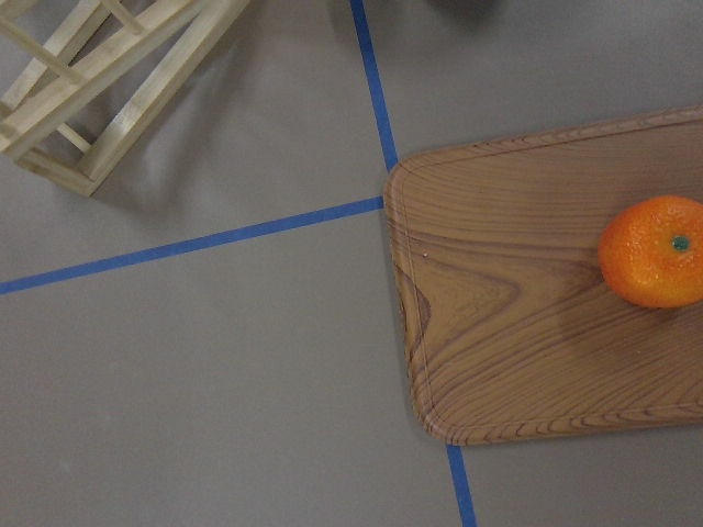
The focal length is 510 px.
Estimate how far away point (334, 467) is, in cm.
38.1
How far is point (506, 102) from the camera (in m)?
0.393
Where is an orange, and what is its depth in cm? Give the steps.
Pixel: (650, 247)
Opposite edges: (650, 199), (650, 306)
Span in the image = 306 - 199 = 107 px
Real span: about 6.7 cm
Depth = focal length * real span / span in the image = 510 * 6.7 / 107 = 31.9 cm
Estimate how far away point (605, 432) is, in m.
0.356
